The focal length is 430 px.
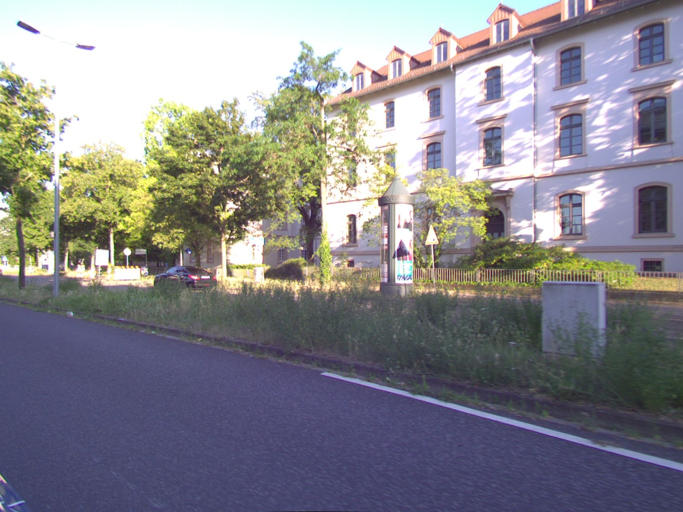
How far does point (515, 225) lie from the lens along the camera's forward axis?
24.4 m

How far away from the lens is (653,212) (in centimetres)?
2110

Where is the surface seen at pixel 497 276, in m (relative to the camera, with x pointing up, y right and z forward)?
(-0.94, 7.43, 20.73)

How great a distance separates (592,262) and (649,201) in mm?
4999

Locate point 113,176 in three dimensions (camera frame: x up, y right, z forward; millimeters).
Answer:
(9434, -27631, 50123)

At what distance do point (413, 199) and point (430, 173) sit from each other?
17.3ft

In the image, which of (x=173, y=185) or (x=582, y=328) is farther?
(x=173, y=185)

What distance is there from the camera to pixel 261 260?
154 feet

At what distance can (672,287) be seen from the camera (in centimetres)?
1701

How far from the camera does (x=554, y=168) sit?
77.6 ft

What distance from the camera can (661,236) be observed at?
68.1 ft

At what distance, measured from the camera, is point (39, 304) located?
494 inches

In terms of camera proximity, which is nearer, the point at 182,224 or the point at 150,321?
the point at 150,321

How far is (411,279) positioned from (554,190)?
34.3ft

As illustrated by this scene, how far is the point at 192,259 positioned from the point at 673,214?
42.8 metres

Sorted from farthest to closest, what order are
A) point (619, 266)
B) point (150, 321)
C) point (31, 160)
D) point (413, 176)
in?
point (413, 176) > point (619, 266) > point (31, 160) > point (150, 321)

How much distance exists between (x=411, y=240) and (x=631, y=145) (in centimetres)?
1209

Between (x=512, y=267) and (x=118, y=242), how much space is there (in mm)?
54920

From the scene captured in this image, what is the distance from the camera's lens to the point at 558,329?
5130 mm

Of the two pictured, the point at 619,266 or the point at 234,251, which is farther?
the point at 234,251

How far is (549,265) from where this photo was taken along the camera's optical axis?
64.3ft

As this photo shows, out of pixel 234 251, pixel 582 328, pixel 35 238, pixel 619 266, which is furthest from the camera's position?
pixel 35 238

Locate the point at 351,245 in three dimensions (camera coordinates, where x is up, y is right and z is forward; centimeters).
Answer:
(79, 76, 3242)
